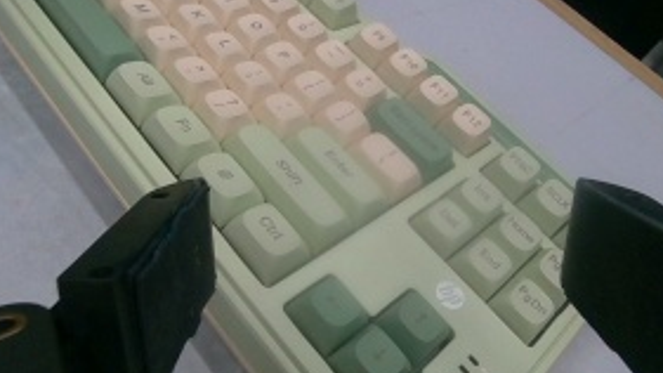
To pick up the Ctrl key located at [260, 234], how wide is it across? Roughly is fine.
2 centimeters
